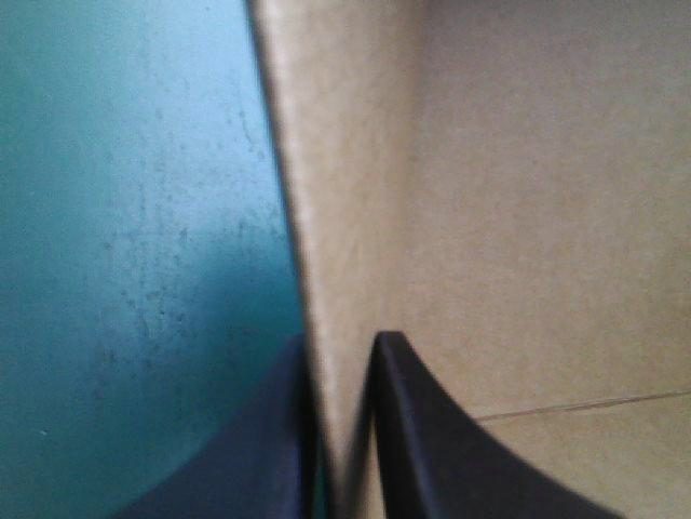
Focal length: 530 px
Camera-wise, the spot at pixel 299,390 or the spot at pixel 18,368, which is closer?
spot at pixel 299,390
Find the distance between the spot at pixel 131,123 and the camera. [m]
0.309
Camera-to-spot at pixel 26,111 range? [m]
0.293
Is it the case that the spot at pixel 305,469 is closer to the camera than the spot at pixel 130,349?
Yes.
